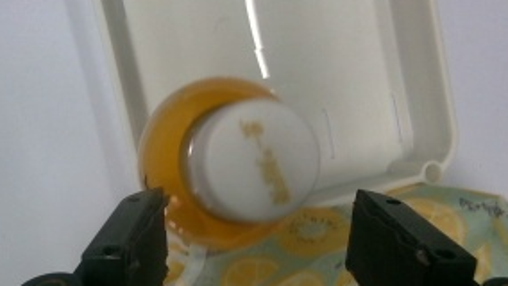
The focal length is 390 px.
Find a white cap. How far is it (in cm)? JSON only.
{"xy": [253, 161], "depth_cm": 13.5}
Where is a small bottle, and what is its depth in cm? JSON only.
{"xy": [229, 151], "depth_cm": 13.2}
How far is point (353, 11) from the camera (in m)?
0.268
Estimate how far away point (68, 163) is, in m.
0.243
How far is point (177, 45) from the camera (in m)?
0.248
